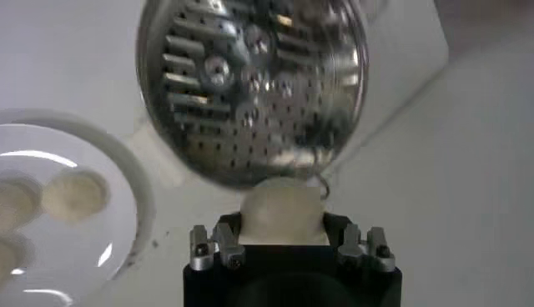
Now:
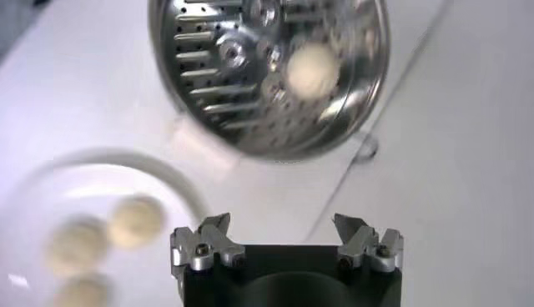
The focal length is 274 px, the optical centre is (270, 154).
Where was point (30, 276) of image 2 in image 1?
out of view
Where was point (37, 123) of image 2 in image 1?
out of view
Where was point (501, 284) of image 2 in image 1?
out of view
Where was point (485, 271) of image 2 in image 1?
out of view
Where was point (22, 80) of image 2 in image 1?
out of view
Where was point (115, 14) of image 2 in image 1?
out of view
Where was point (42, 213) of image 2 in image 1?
out of view
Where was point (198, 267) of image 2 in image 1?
on the gripper
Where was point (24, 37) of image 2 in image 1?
out of view
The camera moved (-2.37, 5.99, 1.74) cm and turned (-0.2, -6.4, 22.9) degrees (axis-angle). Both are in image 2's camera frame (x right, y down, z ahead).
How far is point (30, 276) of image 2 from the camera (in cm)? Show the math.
Same point in image 1: out of view, so can't triangulate
Depth by eye: about 42.0 cm
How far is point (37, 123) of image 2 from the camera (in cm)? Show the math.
Same point in image 1: out of view, so can't triangulate
Depth by eye: about 41.9 cm
